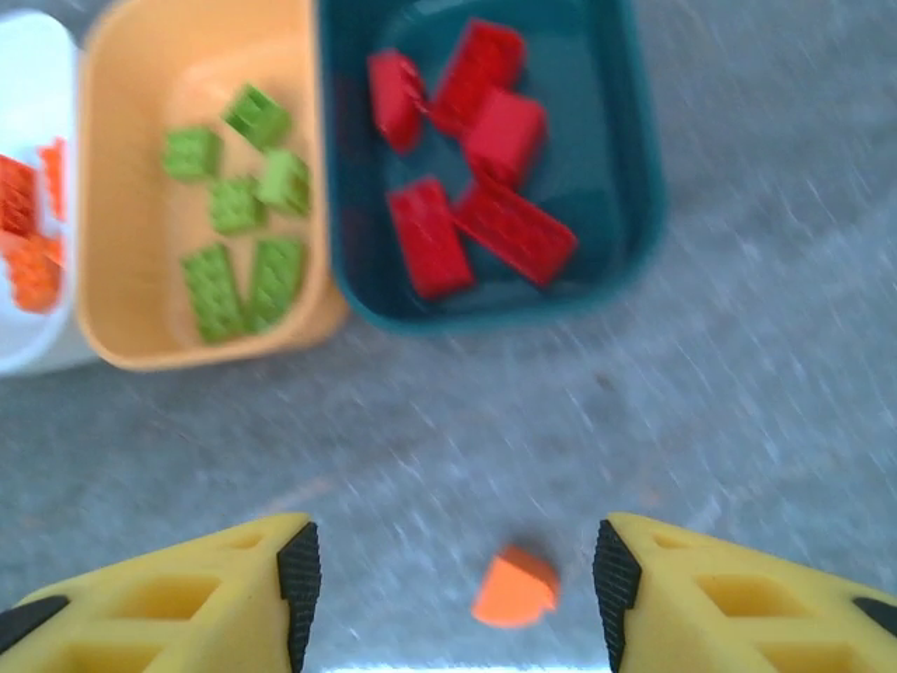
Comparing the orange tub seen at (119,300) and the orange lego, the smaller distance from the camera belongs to the orange lego.
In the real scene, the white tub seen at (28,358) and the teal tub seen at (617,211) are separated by 35.5 cm, point to point.
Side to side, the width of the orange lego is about 3.6 cm.
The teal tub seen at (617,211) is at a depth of 30.7 cm.
